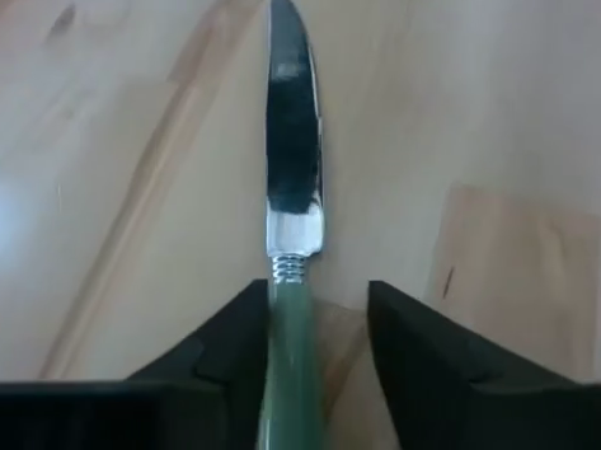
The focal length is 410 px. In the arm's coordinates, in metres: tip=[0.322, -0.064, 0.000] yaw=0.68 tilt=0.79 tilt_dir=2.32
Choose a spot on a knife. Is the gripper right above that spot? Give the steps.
Knife: at (294, 234)
Spot straight below the gripper: (319, 305)
Offset right in the image ≈ -0.006 m
Offset up in the image ≈ 0.019 m
Image right, in the arm's axes = (cos(yaw), sin(yaw)) = (cos(0.68), sin(0.68)) = (0.778, 0.629)
Image up, in the arm's axes = (-sin(yaw), cos(yaw)) = (-0.629, 0.778)
Move = offset right * image right + offset up * image up = -0.006 * (0.778, 0.629) + 0.019 * (-0.629, 0.778) = (-0.017, 0.011) m
New position = tip + move = (0.322, -0.064) + (-0.017, 0.011) = (0.305, -0.053) m
Distance to move = sqrt((-0.017)^2 + 0.011^2) = 0.02025 m
Lined up (within 0.02 m)? 0.02025 >= 0.02, so no
